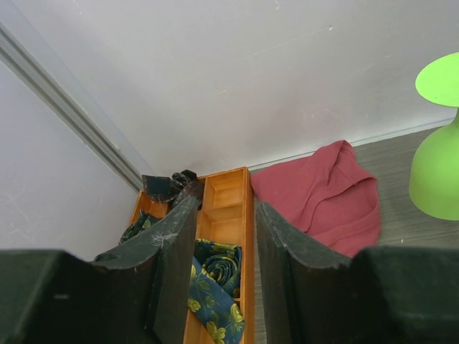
[request] What is the current distance between the fingertips and the wooden tray located at <247, 208>? A rough figure will do.
[reply] 0.36 meters
